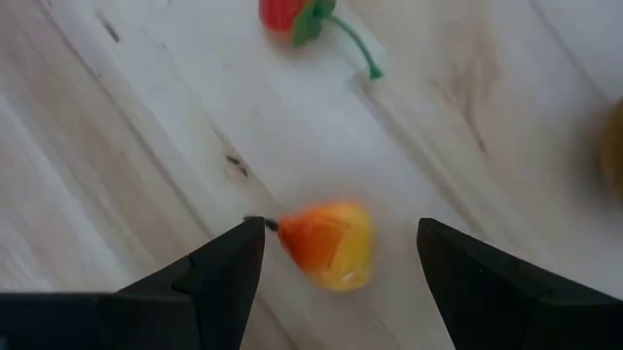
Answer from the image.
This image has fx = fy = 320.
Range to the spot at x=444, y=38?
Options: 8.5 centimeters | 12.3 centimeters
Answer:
12.3 centimeters
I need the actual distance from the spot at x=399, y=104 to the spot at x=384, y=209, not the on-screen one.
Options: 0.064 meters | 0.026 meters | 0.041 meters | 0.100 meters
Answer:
0.041 meters
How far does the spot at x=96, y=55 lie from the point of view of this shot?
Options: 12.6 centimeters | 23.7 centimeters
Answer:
12.6 centimeters
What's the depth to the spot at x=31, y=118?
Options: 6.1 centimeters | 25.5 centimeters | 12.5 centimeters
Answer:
12.5 centimeters
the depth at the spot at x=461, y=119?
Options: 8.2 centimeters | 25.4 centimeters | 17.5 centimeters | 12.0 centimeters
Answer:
12.0 centimeters
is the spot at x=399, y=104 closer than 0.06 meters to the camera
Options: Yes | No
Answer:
No
